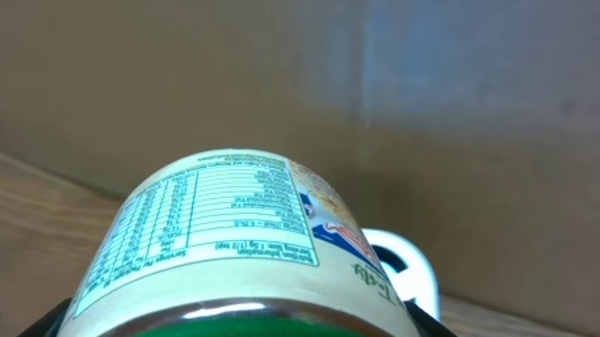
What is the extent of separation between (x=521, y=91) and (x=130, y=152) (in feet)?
0.81

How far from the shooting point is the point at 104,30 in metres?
0.23

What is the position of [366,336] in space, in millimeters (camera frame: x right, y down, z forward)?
(10, 25, 65)

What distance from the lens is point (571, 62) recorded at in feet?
0.50

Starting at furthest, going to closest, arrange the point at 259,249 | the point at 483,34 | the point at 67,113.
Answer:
the point at 67,113 > the point at 483,34 > the point at 259,249

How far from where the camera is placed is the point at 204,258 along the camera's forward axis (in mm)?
70

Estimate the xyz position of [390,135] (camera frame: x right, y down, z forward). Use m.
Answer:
(0.041, -0.015, 0.201)

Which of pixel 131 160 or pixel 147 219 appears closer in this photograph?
pixel 147 219

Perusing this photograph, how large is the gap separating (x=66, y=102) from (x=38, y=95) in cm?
3.0

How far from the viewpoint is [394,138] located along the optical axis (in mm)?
201

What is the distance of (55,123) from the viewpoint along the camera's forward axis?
32.1cm

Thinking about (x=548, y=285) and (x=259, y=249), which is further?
(x=548, y=285)

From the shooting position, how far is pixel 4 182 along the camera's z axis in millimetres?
351

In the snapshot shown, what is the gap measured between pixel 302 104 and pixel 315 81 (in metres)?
0.02

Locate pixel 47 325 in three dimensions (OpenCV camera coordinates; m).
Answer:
(-0.045, 0.028, 0.071)

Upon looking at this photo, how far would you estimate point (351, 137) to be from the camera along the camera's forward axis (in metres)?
0.21

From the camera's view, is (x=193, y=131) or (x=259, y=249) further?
(x=193, y=131)

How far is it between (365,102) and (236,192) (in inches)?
4.67

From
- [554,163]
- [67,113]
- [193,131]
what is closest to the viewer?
[554,163]

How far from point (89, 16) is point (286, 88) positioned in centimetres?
12.0

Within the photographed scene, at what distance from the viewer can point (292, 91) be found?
0.671 feet

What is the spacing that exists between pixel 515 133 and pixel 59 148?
0.34 m

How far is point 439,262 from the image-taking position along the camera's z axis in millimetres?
248
